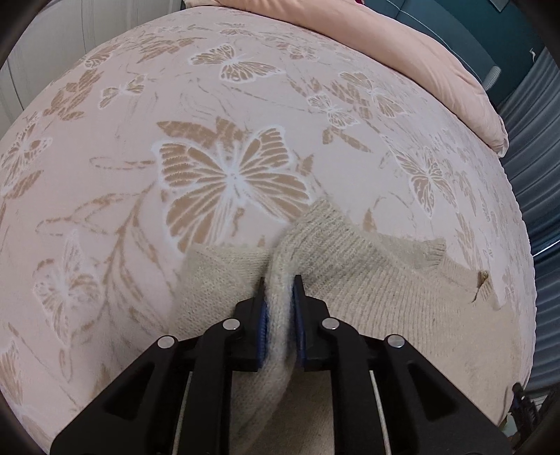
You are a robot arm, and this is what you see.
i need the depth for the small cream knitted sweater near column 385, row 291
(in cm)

14.5

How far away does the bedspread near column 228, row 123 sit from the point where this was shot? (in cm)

17.8

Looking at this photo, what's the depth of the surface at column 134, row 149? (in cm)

13.8

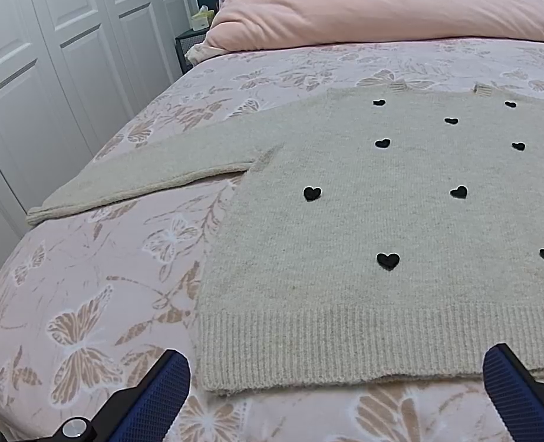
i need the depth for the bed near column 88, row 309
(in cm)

34.9

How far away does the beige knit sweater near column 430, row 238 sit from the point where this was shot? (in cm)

31.1

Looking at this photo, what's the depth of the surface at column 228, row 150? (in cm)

53.0

